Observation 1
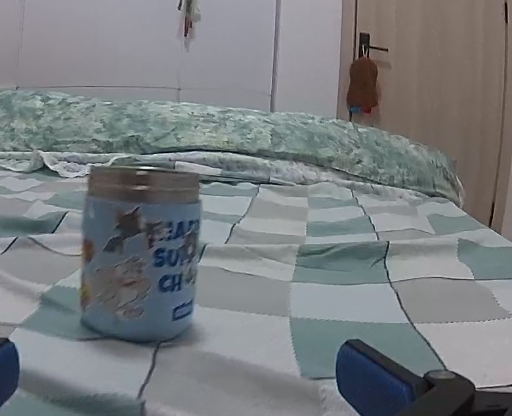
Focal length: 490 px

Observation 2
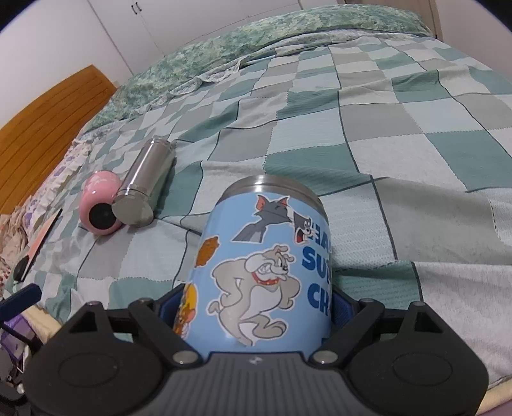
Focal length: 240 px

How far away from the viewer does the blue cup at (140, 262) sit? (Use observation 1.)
11.5 inches
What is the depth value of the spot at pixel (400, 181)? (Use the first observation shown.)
41.9 inches
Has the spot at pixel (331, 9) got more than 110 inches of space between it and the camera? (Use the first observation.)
nope
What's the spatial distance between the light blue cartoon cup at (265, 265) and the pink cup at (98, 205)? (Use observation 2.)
12.4 inches
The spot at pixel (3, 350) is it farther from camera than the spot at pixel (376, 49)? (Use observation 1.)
nope
